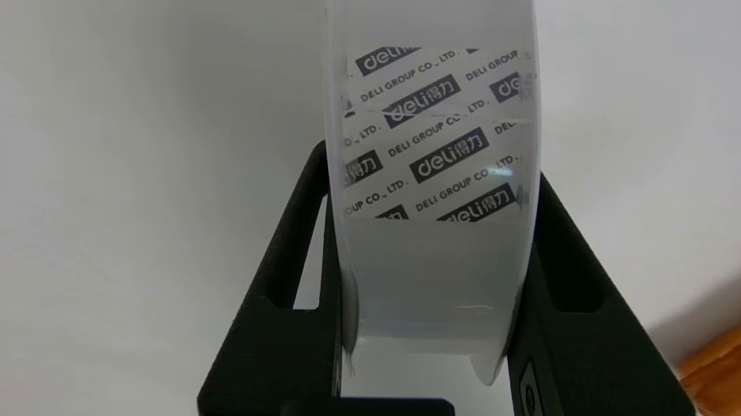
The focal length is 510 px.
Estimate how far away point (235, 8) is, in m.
0.193
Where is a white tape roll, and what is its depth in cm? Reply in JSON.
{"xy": [430, 54], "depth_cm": 8.3}
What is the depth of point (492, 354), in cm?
9.1
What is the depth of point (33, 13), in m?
0.194
